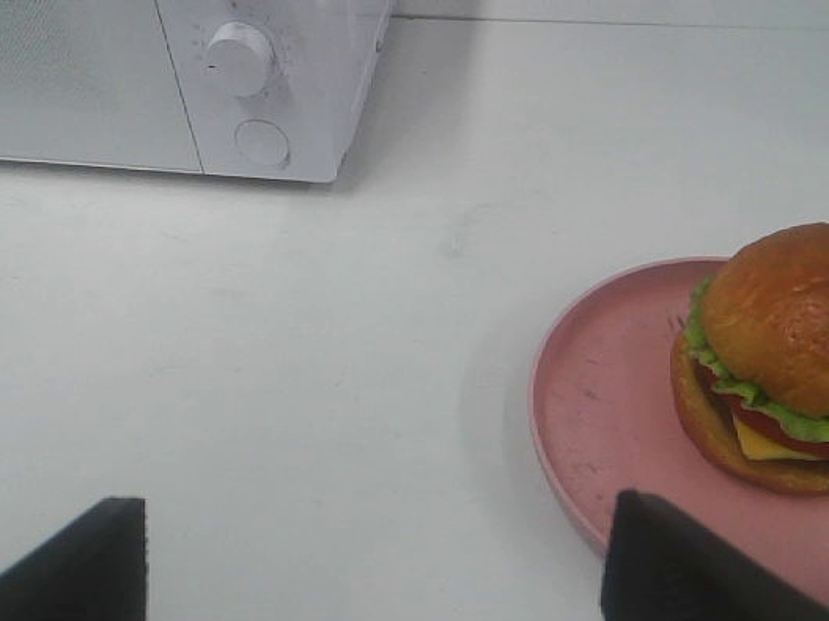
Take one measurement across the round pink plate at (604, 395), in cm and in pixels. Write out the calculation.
Real span: about 16.2 cm
Edge pixels: (578, 303), (786, 578)
Span in pixels = sqrt((786 - 578)^2 + (578 - 303)^2) = 345 px
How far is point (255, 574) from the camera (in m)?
0.371
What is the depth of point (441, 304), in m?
0.474
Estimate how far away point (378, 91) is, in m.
0.622
